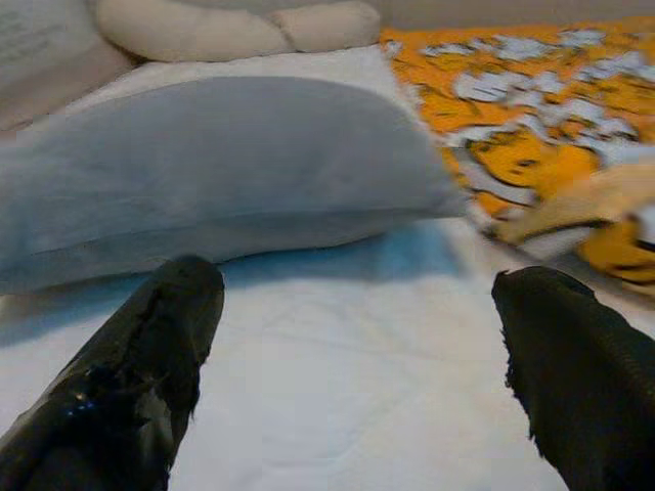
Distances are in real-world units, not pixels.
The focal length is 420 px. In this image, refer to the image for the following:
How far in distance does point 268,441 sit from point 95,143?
0.817 ft

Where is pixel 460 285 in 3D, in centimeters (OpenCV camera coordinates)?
(11.4, 3.7, 35.6)

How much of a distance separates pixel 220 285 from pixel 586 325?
7.6 cm

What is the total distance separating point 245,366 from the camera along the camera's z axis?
1.017 ft

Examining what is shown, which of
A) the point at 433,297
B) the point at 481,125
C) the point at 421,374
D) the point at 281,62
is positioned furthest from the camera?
the point at 281,62

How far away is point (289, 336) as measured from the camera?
0.33 meters

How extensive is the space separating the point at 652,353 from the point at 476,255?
1.087ft

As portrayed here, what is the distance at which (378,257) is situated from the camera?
39.1 cm

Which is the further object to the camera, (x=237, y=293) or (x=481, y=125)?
(x=481, y=125)

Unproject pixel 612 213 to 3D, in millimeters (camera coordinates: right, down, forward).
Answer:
(209, -22, 302)

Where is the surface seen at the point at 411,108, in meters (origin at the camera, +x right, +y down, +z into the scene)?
(0.141, -0.226, 0.695)

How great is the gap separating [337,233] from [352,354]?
0.322 ft

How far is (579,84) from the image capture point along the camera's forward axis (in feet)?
2.28

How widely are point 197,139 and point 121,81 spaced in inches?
34.47

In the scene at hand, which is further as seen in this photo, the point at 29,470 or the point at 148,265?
the point at 148,265

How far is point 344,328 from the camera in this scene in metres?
0.33

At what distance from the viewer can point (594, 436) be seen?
0.217ft

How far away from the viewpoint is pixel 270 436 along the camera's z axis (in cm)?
27.2

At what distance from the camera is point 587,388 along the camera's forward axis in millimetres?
68

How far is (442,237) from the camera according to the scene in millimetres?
406

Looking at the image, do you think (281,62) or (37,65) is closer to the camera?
(37,65)

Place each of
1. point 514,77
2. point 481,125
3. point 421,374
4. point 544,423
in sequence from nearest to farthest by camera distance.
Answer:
point 544,423 → point 421,374 → point 481,125 → point 514,77

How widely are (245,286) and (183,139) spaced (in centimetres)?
13.9
